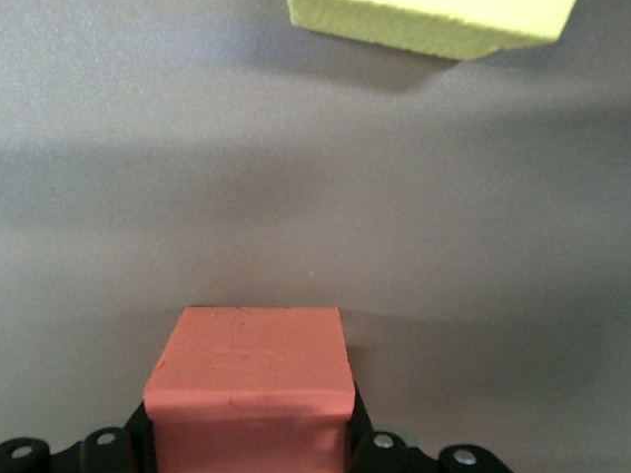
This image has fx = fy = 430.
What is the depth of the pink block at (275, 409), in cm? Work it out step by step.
Real size ≈ 5.8 cm
Edge pixels: (147, 409), (351, 409)
Size in pixels = 351 - 147 = 204 px
Depth = focal length * real size / size in pixels = 430 * 5.8 / 204 = 12.2 cm
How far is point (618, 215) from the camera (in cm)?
15.7
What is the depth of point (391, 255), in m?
0.17
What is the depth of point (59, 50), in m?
0.15
